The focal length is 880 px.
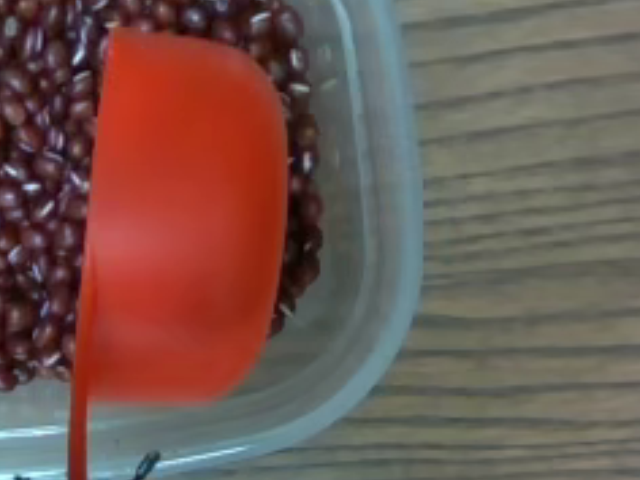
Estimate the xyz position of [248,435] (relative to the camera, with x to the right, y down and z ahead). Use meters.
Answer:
(-0.014, 0.037, 0.170)

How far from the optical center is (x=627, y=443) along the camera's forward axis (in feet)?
0.863

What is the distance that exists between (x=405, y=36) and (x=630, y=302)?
9.3 centimetres

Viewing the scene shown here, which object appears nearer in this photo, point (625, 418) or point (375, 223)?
point (375, 223)

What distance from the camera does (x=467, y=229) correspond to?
9.76 inches

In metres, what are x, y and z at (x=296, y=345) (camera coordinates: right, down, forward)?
(-0.006, 0.022, 0.190)

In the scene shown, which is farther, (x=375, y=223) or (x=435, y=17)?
(x=435, y=17)

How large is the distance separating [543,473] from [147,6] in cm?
16.6

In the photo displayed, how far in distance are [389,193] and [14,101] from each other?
85 millimetres

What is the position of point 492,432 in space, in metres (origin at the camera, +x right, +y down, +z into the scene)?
(0.045, 0.052, 0.257)

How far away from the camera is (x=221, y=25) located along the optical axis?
0.631 feet

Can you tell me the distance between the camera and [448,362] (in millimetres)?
252

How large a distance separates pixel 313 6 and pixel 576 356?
127 millimetres

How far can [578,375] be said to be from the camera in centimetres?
25.8

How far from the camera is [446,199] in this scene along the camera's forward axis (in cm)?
24.6

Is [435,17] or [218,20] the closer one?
[218,20]

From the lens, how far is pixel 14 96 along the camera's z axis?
18.9 cm

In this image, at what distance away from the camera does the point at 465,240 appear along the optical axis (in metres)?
0.248

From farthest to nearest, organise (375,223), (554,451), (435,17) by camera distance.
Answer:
(554,451), (435,17), (375,223)

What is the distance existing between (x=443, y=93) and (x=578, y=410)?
94 millimetres

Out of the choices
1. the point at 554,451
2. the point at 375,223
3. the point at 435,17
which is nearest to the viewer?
the point at 375,223

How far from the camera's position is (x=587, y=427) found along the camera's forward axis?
261mm

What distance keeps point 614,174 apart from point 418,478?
96mm
